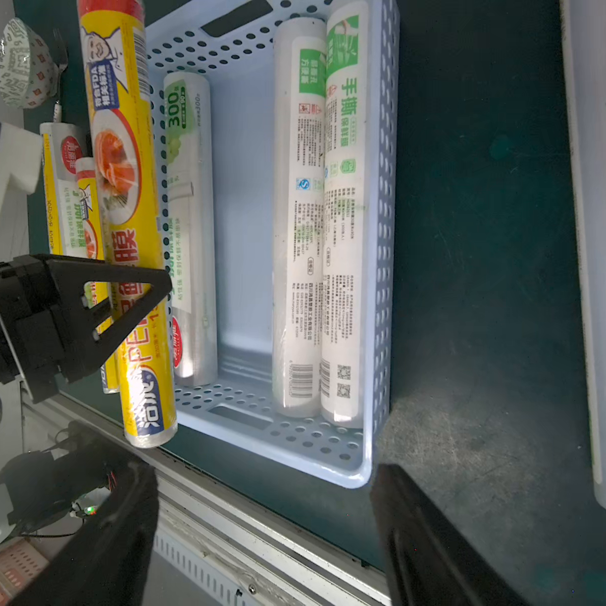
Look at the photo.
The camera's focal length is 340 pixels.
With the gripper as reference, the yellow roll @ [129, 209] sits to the left.
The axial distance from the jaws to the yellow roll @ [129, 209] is 15.5 cm.
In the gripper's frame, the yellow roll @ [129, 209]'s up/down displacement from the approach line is 3.7 cm up.
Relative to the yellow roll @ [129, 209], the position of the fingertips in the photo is lower.
